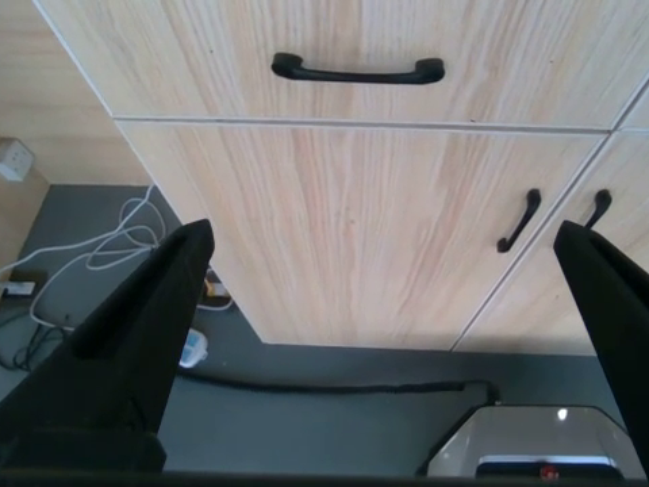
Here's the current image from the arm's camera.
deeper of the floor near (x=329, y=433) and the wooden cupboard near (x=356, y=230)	the floor
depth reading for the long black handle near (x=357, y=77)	0.330 m
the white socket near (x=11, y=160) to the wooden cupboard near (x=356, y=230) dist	1.019 m
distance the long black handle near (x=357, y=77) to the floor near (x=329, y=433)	0.844 m
